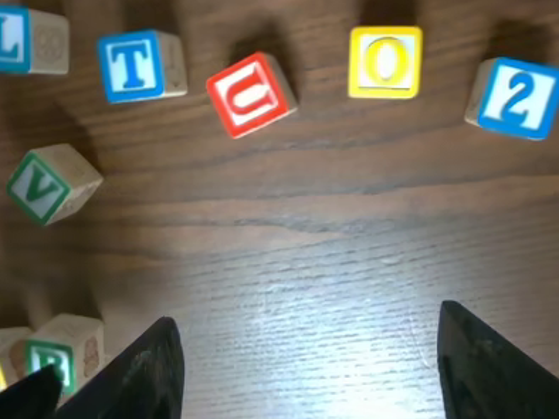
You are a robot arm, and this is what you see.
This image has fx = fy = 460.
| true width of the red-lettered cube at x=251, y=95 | 3.5cm |
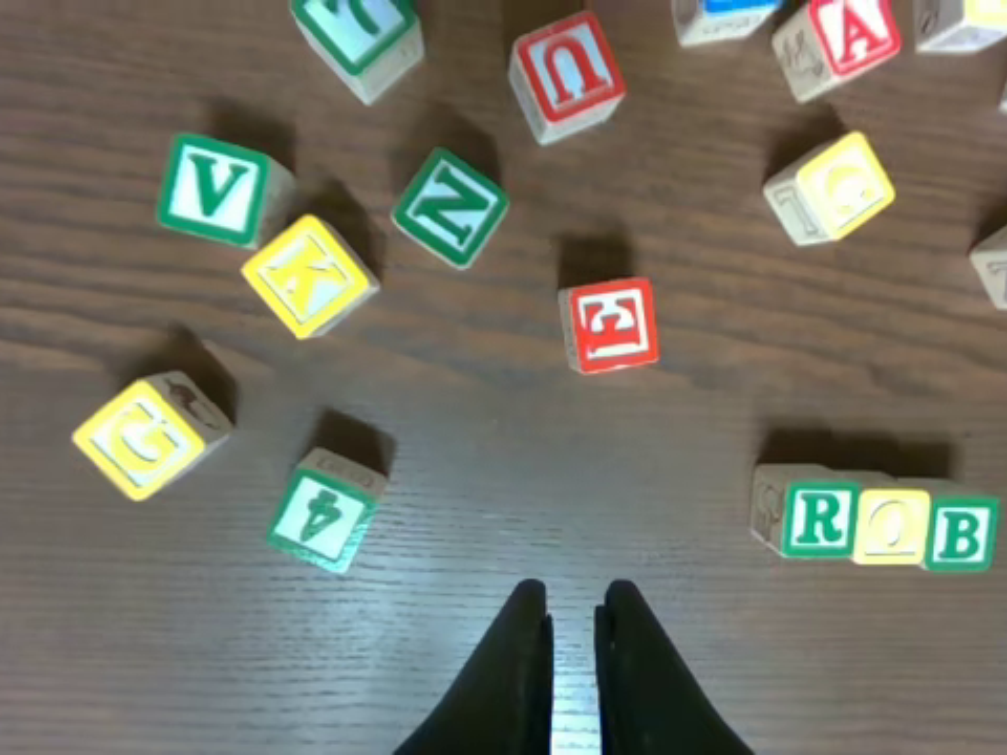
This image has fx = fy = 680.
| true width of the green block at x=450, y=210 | 3.0cm |
